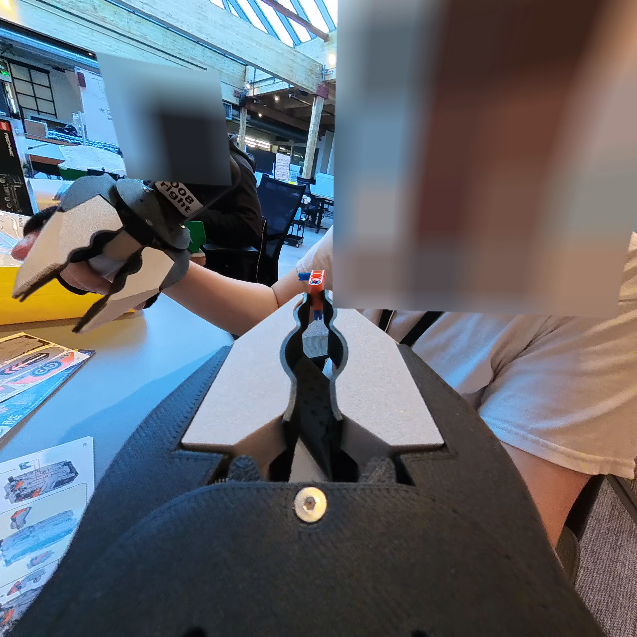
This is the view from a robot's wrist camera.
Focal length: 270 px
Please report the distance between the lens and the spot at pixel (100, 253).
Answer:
22.6 centimetres, roughly.
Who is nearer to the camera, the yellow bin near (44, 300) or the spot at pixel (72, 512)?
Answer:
That's the spot at pixel (72, 512).
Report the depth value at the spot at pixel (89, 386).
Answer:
Around 36.6 centimetres.
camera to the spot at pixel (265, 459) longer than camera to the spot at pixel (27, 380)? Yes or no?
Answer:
no
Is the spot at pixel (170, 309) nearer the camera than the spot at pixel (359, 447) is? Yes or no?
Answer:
no
